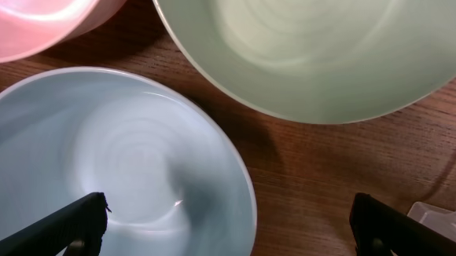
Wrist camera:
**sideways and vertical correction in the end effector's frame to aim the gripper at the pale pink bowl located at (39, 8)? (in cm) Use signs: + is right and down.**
(-9, -6)

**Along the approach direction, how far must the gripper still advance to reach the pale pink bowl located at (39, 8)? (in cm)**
7

